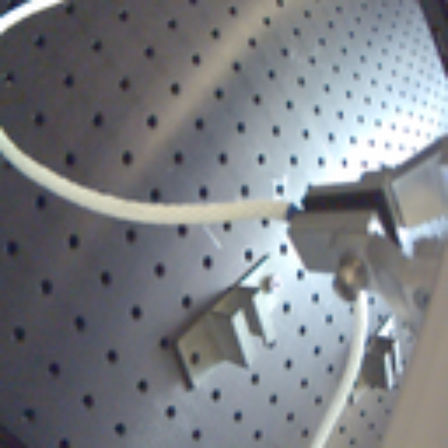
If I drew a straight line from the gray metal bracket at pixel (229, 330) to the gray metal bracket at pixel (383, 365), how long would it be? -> Roughly 18.4 centimetres.
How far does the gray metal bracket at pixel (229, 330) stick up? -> Roughly 2.8 centimetres.
